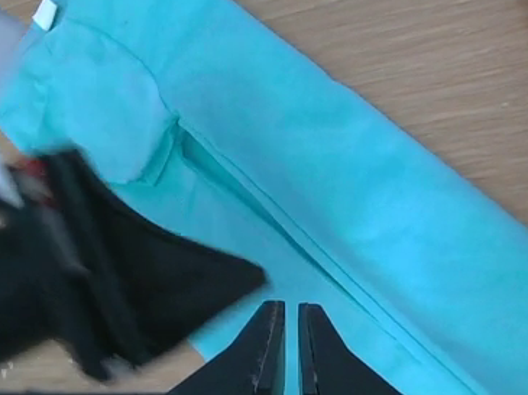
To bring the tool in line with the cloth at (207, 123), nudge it left.
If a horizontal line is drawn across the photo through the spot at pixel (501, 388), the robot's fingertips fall above it.
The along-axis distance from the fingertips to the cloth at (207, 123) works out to 27.6 cm.
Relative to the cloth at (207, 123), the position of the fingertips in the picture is lower.
